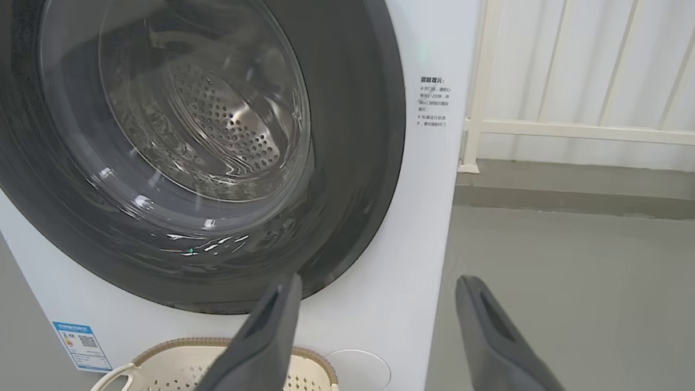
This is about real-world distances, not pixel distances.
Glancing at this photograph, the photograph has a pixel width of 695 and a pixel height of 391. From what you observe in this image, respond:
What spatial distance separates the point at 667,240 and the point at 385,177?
41.52 inches

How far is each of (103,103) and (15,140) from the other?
0.311 feet

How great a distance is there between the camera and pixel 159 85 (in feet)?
1.481

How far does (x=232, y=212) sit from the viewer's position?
49.0 centimetres

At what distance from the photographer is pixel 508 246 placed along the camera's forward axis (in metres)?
0.999

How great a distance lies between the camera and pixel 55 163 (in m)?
0.445

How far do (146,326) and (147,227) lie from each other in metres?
0.178

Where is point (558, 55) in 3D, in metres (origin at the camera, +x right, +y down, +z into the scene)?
(0.570, -0.379, 1.073)

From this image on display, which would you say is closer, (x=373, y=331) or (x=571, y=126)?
(x=373, y=331)

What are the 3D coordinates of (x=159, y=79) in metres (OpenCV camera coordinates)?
(-0.204, -0.126, 0.447)

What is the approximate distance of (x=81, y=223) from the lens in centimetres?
45.7

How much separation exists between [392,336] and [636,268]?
74.5cm

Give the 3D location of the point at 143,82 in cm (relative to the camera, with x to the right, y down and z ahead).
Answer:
(-22.5, -12.4, 45.1)

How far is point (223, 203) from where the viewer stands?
0.496m

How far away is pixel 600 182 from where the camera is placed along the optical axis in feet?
3.874

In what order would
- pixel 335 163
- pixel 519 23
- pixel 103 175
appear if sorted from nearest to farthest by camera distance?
pixel 335 163, pixel 103 175, pixel 519 23

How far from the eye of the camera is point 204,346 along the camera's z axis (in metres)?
0.547

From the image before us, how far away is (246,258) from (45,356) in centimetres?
51.4

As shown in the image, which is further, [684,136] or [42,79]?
[684,136]

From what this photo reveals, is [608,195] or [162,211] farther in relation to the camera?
[608,195]

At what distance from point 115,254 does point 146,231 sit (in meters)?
0.045

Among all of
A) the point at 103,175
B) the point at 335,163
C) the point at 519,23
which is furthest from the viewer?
the point at 519,23

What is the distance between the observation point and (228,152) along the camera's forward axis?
18.72 inches
